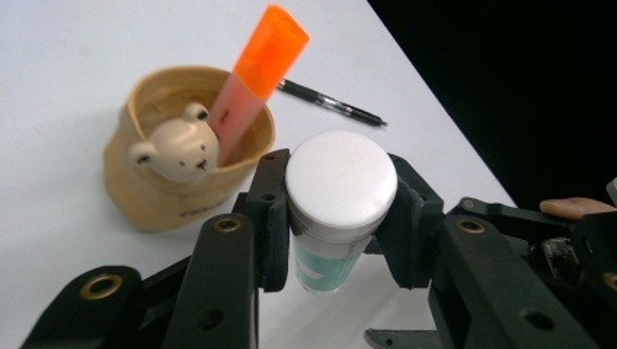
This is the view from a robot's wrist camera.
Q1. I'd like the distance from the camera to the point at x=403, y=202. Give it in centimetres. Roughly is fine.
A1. 9 centimetres, roughly.

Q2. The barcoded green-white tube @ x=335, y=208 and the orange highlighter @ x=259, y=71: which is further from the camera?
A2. The more distant is the orange highlighter.

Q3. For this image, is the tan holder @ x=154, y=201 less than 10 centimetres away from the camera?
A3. Nope.

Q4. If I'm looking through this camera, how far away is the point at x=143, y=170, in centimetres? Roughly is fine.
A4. 15 centimetres or so.

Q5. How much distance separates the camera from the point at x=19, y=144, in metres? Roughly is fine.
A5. Somewhere near 0.18 metres.

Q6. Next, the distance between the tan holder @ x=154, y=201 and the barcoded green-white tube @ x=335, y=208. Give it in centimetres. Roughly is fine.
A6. 12 centimetres

